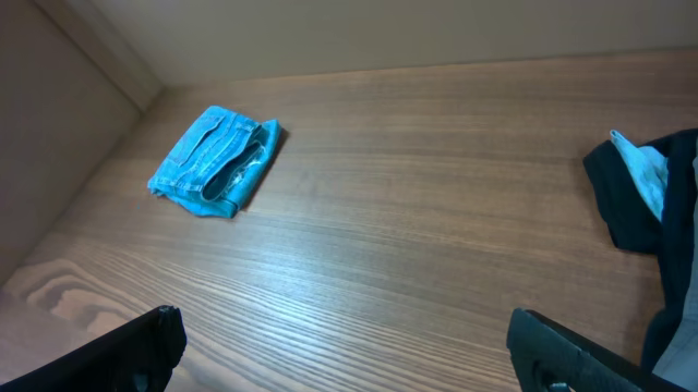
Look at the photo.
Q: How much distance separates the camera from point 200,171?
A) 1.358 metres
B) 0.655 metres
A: B)
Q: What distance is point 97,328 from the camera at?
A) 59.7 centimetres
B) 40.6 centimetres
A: A)
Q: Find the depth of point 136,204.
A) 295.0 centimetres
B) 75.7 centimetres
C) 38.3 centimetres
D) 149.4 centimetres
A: B)
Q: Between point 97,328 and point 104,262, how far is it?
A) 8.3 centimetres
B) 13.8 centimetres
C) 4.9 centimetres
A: B)
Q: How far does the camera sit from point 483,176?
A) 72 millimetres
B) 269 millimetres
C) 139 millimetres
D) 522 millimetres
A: D)
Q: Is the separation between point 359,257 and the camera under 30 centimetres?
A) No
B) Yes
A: A)
